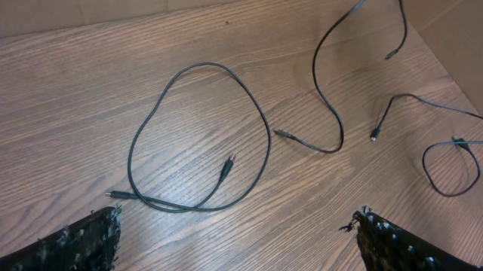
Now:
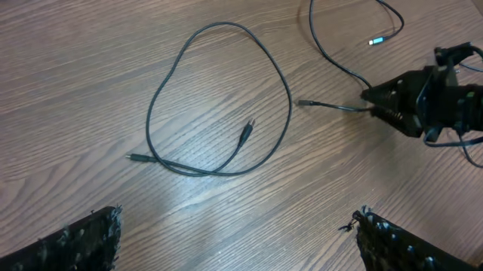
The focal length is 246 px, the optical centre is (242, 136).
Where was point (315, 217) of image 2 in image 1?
[295, 251]
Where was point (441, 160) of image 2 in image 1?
[411, 191]
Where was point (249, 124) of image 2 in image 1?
[230, 159]
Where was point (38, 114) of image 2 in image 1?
[16, 151]
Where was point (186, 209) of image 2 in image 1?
[166, 247]
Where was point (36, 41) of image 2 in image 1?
[20, 79]
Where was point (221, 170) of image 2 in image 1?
[202, 205]
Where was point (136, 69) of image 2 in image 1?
[120, 106]
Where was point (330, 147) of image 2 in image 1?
[308, 180]
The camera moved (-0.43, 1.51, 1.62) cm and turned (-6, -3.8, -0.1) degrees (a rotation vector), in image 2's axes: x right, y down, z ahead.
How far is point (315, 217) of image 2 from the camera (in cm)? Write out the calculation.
In image 1: (295, 251)
Lens distortion: small
With the camera's turn undone = (295, 251) rotated by (6, 3.8, 0.1) degrees = (310, 223)
Parallax in y = 223 - 217 = 6 px, too small to triangulate
Estimated depth ≈ 39.1 cm
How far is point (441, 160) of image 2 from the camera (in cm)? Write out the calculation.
In image 1: (411, 191)
Lens distortion: small
With the camera's turn undone = (411, 191) rotated by (6, 3.8, 0.1) degrees = (433, 167)
Parallax in x = 433 - 441 = -8 px, too small to triangulate
Estimated depth ≈ 49.7 cm
